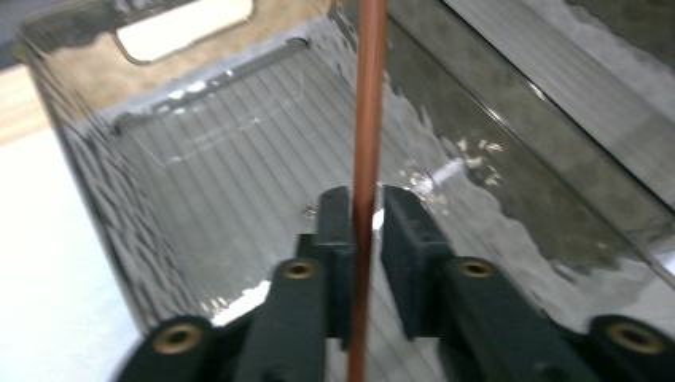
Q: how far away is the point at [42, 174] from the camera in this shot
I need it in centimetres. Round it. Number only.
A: 21
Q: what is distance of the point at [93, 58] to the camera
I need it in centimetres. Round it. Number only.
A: 20
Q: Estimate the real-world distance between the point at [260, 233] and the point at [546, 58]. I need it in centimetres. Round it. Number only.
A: 25
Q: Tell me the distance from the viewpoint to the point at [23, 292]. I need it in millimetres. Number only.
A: 178
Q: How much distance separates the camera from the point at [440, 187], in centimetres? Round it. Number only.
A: 21
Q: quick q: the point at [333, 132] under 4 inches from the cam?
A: no
